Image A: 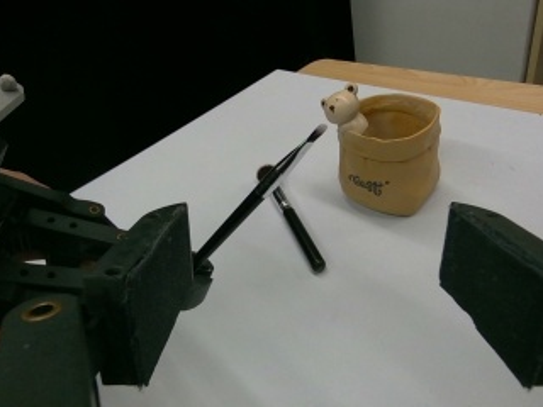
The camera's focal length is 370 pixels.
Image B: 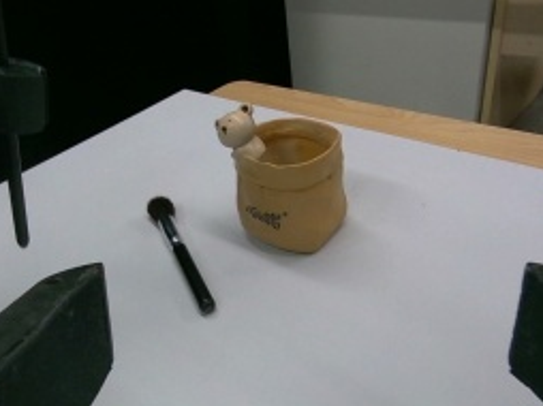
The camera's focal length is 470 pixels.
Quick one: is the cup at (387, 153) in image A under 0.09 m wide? Yes
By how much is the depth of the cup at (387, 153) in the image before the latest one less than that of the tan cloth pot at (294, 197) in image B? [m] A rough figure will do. 0.05 m
